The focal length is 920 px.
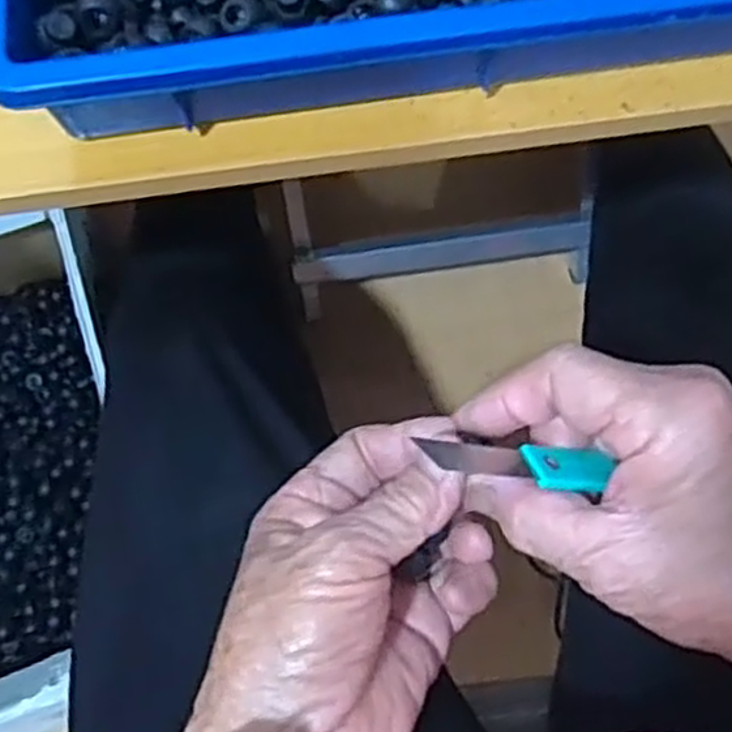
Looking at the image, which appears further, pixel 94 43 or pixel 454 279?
pixel 454 279

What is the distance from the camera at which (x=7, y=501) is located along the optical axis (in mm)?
783

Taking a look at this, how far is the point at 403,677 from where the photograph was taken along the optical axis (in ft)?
1.044

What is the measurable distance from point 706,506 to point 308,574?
12.3 cm

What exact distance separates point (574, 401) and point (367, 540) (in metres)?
0.080

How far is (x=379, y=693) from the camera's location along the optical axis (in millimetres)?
308

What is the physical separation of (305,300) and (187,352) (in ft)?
1.297

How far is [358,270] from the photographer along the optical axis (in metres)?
0.802

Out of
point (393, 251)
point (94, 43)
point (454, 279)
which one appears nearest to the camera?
point (94, 43)

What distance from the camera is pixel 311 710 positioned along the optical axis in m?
0.287

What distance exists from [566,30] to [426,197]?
0.574 m

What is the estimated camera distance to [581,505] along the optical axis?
0.984 ft

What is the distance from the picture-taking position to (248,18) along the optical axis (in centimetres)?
34.2

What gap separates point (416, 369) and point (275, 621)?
59.4 centimetres

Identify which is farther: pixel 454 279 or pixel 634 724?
pixel 454 279

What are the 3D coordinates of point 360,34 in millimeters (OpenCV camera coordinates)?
(-2, -127, 339)

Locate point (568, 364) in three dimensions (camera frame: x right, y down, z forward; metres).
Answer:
(0.065, -0.001, 0.292)

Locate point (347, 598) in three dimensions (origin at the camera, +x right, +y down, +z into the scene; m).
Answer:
(-0.005, 0.071, 0.292)

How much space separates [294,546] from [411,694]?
2.60 inches

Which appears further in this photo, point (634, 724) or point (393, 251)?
point (393, 251)

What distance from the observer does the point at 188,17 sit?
0.347 m

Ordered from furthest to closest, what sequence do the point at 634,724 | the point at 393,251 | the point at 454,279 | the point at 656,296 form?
the point at 454,279 → the point at 393,251 → the point at 656,296 → the point at 634,724

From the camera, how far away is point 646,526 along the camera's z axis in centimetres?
28.3
